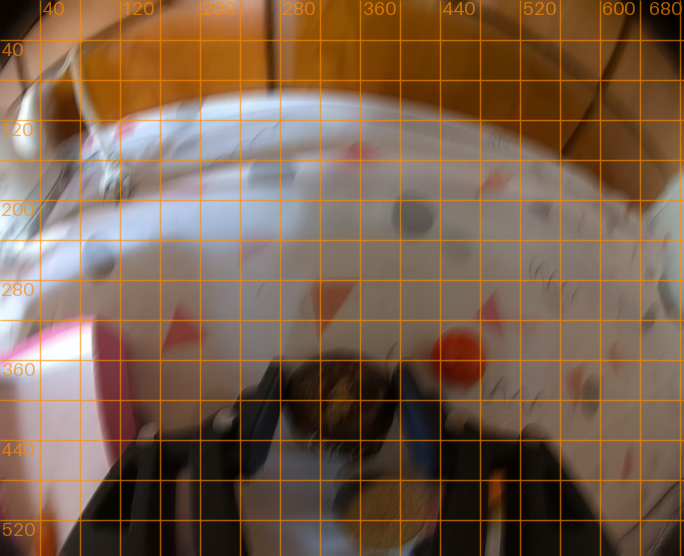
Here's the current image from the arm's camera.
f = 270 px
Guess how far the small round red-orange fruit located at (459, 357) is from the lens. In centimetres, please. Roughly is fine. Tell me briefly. The depth is 11 cm.
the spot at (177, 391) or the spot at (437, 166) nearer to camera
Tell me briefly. The spot at (177, 391) is nearer.
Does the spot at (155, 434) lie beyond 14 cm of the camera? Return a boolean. false
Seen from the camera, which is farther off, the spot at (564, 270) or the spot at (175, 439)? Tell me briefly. The spot at (564, 270) is deeper.
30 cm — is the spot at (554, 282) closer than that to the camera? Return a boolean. true
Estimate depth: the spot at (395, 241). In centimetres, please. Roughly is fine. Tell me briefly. The camera is 17 cm from the spot at (395, 241).
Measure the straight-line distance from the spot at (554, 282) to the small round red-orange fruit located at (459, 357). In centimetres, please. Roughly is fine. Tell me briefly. ~14 cm
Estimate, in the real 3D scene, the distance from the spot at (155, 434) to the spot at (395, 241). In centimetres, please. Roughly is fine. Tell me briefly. approx 16 cm
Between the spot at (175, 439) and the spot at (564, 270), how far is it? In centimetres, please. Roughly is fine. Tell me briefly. About 29 cm.
